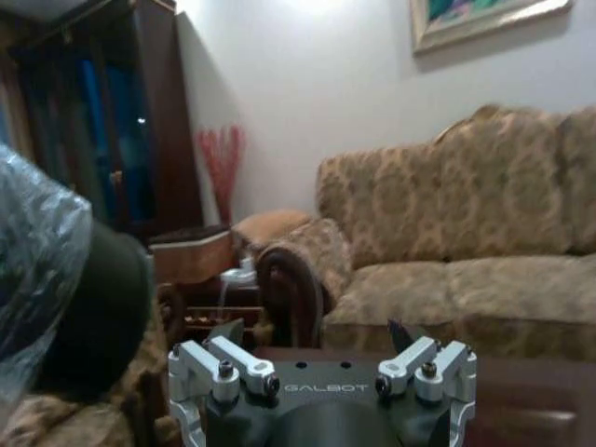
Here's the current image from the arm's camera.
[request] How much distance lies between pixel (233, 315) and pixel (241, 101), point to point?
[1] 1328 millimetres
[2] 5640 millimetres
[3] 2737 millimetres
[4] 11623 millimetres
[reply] [1]
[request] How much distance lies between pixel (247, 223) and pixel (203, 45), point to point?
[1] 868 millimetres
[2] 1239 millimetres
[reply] [2]
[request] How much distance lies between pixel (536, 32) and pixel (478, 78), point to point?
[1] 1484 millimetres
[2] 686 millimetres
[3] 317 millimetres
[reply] [3]
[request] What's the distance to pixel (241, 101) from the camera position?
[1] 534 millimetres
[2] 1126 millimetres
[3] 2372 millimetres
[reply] [3]
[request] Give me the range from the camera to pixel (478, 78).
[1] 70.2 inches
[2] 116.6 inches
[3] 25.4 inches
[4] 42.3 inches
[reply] [1]
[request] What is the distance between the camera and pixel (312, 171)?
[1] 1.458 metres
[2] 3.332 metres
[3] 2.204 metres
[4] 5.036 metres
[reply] [3]
